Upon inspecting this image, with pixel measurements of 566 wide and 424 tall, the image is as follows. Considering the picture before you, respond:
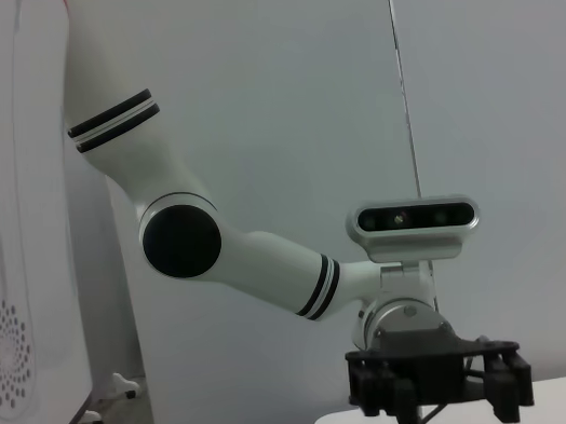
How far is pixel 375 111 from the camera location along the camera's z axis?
84.3 cm

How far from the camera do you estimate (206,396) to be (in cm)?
87.8

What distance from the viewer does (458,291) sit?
2.837 feet

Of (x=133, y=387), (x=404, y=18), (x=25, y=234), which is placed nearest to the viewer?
(x=25, y=234)

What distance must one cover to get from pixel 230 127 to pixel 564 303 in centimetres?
49.9

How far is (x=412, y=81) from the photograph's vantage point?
2.754 feet

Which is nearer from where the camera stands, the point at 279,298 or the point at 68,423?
the point at 68,423

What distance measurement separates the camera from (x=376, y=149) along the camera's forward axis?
84.8 cm

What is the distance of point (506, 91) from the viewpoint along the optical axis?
83.8 centimetres

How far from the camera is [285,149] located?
848mm

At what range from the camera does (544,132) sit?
2.761 feet

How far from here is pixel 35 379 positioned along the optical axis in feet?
0.953

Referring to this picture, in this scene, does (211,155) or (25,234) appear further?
(211,155)

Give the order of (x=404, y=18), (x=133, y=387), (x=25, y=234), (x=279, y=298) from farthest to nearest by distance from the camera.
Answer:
(x=133, y=387) → (x=404, y=18) → (x=279, y=298) → (x=25, y=234)

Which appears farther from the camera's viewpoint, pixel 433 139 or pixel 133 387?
pixel 133 387

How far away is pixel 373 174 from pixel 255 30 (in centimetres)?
23.7

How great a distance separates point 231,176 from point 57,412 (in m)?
0.562

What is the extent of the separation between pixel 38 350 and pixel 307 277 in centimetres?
27.7

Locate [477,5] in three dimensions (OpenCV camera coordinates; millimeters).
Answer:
(248, -263, 829)

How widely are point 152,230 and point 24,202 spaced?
207 millimetres

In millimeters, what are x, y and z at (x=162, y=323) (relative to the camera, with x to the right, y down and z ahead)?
(-158, 146, 869)

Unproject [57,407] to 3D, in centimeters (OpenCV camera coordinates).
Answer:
(-10.4, 9.0, 31.0)

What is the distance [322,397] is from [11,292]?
2.153ft
